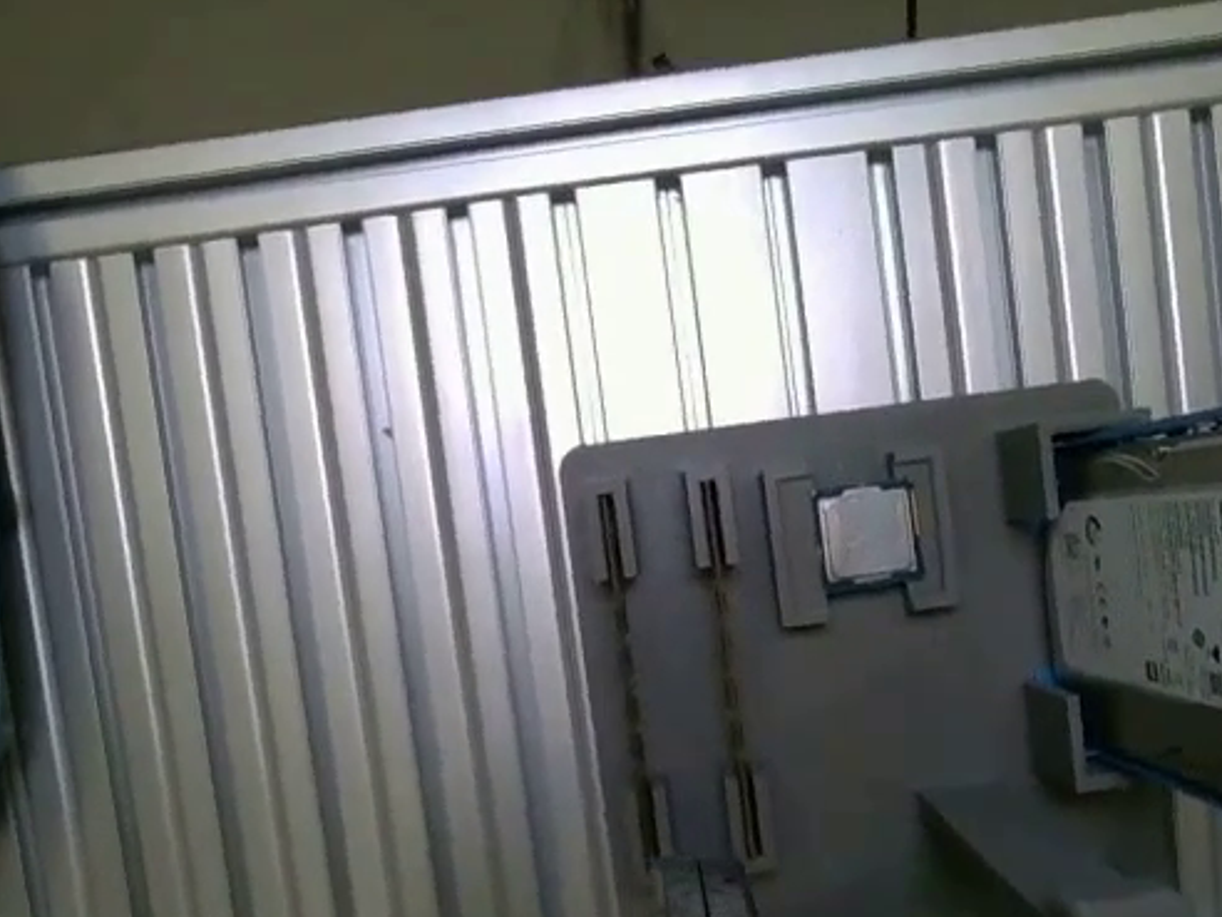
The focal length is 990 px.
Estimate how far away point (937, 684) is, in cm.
36.2
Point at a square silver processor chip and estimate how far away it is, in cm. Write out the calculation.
Position in the image: (865, 523)
Endpoints: (863, 488), (874, 582)
Size in the image = √((874 - 863)² + (582 - 488)²) = 95 px
Real size ≈ 3.3 cm
Distance = focal length × real size / size in the image = 990 × 3.3 / 95 = 34.4 cm
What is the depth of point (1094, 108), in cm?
35.7
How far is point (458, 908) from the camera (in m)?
0.375
